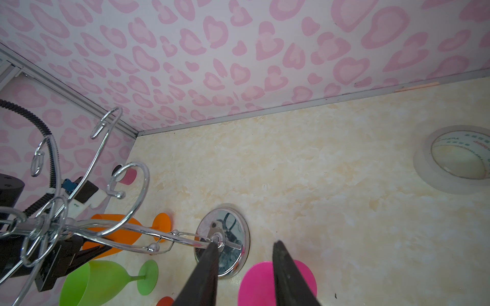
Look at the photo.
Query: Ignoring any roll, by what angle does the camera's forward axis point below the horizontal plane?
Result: 53 degrees
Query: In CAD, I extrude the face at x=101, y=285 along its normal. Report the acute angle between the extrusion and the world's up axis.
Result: 76 degrees
